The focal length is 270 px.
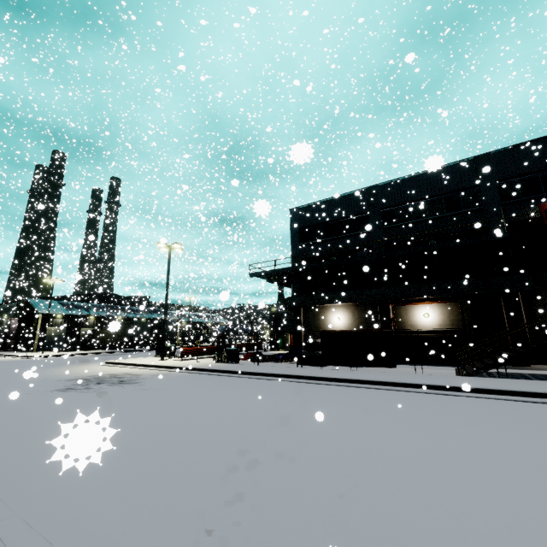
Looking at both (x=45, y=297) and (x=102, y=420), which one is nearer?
(x=102, y=420)

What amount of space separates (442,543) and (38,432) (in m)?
8.39

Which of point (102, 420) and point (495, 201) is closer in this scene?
point (102, 420)

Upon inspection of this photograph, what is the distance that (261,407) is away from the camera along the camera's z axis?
858 cm

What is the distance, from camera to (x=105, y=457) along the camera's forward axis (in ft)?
16.9

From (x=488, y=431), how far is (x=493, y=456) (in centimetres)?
160

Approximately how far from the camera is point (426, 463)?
4.71m

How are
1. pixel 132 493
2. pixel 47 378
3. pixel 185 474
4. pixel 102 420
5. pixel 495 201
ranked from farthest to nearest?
pixel 495 201 > pixel 47 378 > pixel 185 474 > pixel 132 493 > pixel 102 420

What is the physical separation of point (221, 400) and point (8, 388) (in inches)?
426

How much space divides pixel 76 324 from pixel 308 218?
147ft

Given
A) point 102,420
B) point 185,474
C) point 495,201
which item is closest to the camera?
point 102,420

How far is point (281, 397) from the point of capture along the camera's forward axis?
9.82 meters

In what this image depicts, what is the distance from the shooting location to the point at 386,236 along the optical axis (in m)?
23.4

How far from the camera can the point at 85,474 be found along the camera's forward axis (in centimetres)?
453

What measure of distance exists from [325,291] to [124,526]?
23266mm

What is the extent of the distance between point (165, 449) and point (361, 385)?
8553 mm

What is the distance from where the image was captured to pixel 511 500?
12.0 ft

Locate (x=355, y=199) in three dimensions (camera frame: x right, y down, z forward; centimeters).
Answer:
(762, -690, 2553)

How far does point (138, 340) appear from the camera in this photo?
42375 millimetres

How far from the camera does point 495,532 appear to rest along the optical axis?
309 centimetres

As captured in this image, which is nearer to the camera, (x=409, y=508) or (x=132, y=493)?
(x=409, y=508)

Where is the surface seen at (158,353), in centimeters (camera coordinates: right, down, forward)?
(-1114, 775, 2652)

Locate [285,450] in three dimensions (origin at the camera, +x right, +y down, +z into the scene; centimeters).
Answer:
(23, 347, 534)
